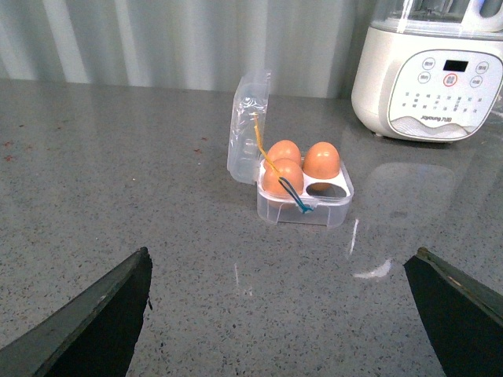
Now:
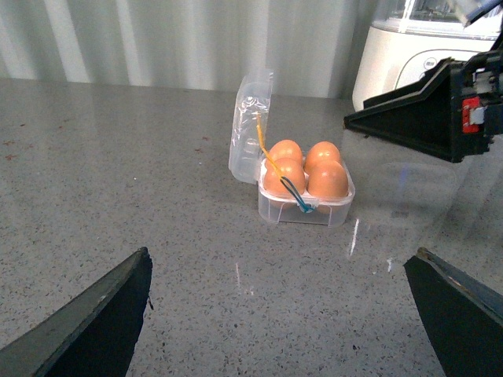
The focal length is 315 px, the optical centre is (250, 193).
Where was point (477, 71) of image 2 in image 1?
moved
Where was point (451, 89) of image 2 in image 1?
moved
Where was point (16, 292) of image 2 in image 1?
[14, 293]
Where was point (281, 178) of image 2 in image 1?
[280, 179]
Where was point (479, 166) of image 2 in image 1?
[477, 166]
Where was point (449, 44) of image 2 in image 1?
[447, 44]
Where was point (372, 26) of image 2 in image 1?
[370, 26]
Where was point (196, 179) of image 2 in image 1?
[194, 179]
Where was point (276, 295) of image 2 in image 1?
[274, 296]
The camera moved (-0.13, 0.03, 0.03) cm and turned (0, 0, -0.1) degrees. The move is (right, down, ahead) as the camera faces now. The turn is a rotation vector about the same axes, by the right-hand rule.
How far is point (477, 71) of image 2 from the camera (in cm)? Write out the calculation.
Match in image 1: it moved, so can't triangulate
Depth ≈ 20.1 cm
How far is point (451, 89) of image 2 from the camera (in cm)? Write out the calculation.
Match in image 1: it moved, so can't triangulate
Depth ≈ 19.7 cm
